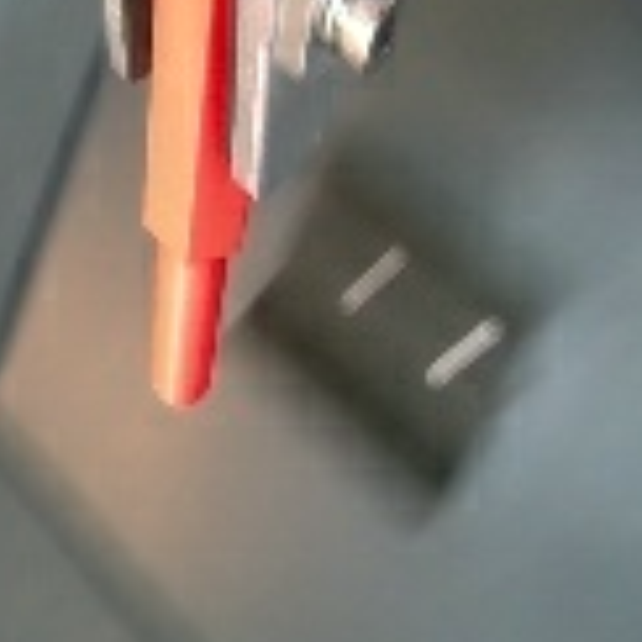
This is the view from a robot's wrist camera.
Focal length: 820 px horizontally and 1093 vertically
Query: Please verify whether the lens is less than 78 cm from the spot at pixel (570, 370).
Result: Yes.
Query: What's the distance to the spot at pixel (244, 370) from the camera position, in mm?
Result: 457 mm.
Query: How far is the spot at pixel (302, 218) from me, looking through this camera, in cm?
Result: 43.5 cm.
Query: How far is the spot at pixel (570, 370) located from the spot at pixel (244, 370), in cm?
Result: 16.4 cm.
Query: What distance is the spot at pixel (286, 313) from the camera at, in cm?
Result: 42.4 cm.
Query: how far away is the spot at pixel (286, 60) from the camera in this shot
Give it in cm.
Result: 11.8 cm.
